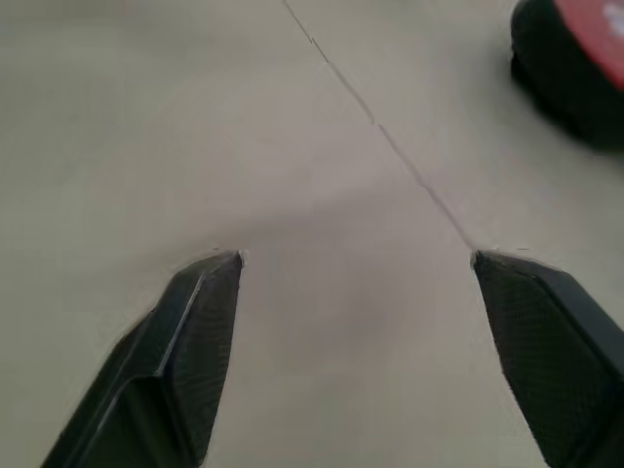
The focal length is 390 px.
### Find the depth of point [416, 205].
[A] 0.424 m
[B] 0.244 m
B

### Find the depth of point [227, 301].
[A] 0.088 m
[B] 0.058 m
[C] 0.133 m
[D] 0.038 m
A

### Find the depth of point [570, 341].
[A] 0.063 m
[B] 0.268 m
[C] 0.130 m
A

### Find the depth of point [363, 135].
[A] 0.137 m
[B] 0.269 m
B

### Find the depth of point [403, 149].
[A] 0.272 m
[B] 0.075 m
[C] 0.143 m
A

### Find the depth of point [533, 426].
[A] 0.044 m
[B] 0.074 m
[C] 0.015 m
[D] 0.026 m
B

